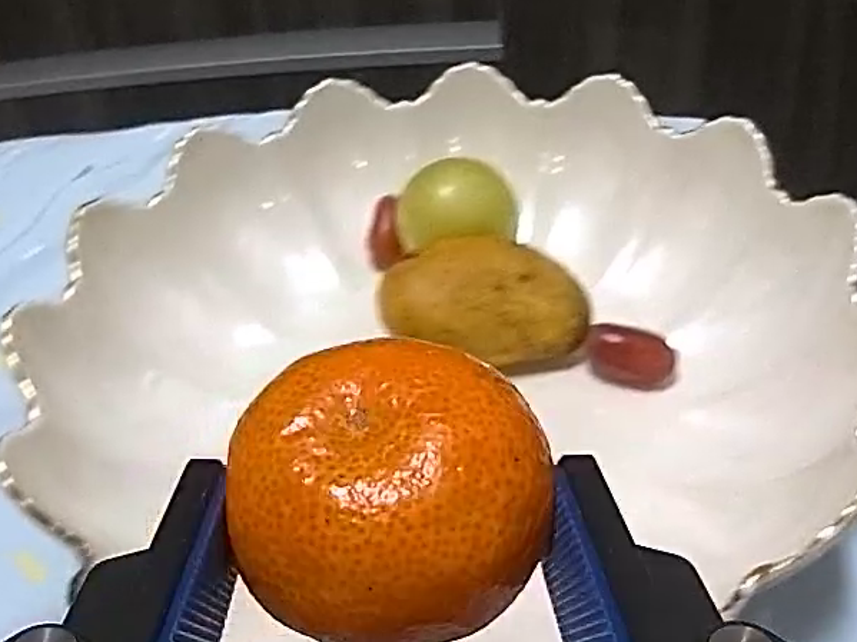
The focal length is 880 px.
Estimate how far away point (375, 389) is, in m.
0.110
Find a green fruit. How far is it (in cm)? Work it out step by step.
Position in the image: (458, 196)
Opposite edges: (397, 209), (513, 194)
Span in pixels = sqrt((513 - 397)^2 + (209 - 194)^2) = 117 px
Real span ≈ 4.7 cm
Depth = focal length * real span / span in pixels = 880 * 4.7 / 117 = 35.4 cm
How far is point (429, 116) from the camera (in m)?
0.387
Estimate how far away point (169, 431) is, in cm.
30.1
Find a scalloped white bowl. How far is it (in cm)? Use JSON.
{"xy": [744, 466], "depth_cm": 25.8}
